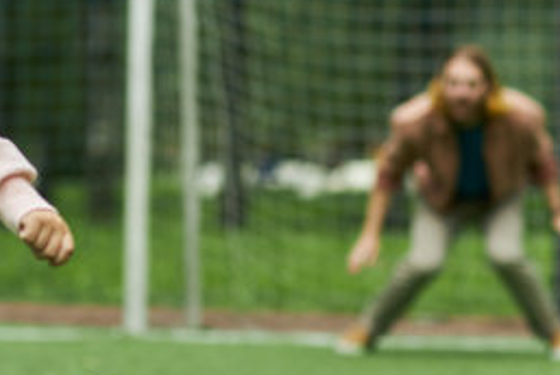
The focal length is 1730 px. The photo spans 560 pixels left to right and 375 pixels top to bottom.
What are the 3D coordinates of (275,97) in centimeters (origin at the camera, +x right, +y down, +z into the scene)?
(-3, -58, 1109)

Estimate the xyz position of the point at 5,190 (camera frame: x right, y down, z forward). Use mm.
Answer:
(-446, 5, 2816)

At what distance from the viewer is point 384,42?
12129 mm

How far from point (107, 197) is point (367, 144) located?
428 cm

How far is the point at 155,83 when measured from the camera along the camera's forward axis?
34.3ft

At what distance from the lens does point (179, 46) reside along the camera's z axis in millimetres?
9557

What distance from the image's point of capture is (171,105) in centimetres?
1023

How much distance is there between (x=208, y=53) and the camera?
1001cm

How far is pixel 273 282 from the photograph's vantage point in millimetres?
10961

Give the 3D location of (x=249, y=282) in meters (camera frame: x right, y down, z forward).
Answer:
(-0.19, 0.60, 10.89)

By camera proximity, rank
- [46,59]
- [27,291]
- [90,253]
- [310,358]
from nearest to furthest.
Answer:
[310,358] → [27,291] → [90,253] → [46,59]

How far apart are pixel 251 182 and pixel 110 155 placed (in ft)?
17.2

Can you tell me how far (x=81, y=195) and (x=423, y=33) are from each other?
20.4 feet

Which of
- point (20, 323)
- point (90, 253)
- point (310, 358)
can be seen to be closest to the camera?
point (310, 358)

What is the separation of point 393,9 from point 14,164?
31.2 ft

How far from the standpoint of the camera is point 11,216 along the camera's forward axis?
9.12ft

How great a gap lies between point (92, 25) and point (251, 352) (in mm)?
7954

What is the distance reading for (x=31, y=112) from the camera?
17222 mm

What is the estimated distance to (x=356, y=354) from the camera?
842 cm

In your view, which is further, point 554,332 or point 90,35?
point 90,35

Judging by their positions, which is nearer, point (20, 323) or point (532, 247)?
point (20, 323)

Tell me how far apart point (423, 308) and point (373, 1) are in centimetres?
237
